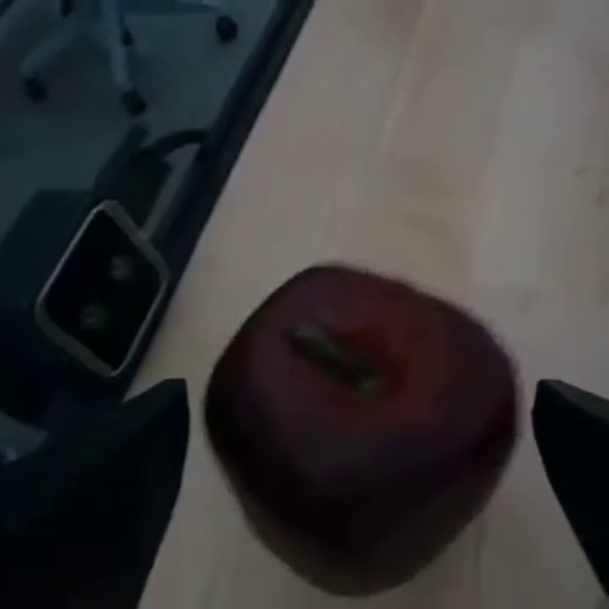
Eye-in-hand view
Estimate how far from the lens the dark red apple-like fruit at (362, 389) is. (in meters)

roughly 0.099 meters

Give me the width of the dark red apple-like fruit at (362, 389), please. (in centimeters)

roughly 5.7 centimeters

